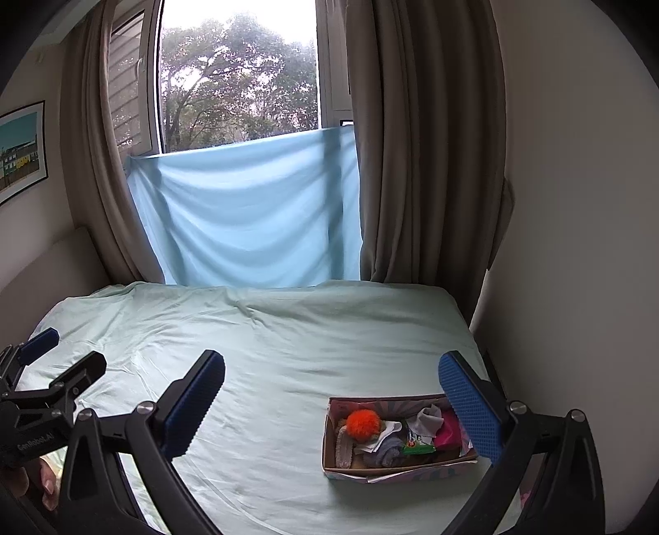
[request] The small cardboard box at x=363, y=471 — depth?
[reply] Along the camera's viewing axis, the small cardboard box at x=363, y=471 is 37.3 centimeters out.
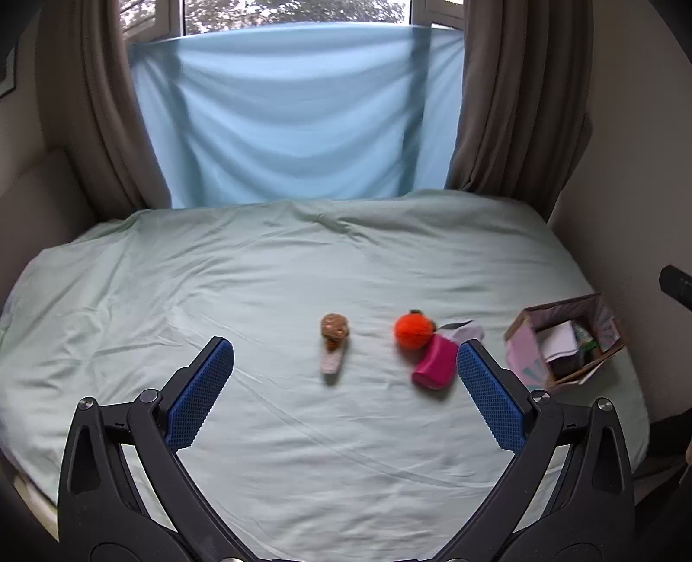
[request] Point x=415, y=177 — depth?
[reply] Along the camera's viewing axis, point x=415, y=177 is 109.4 centimeters out.
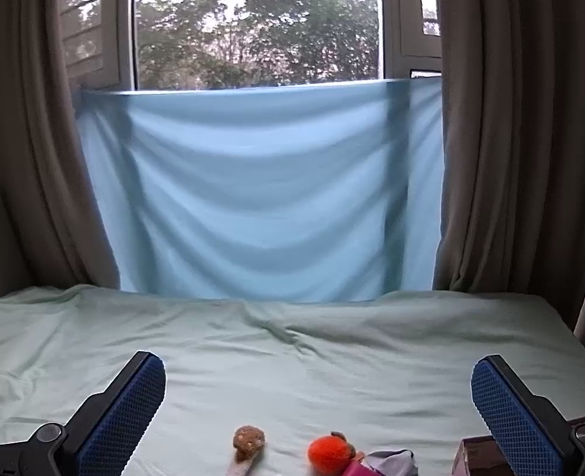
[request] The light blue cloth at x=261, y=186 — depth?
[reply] Along the camera's viewing axis, the light blue cloth at x=261, y=186 is 118.3 centimeters out.
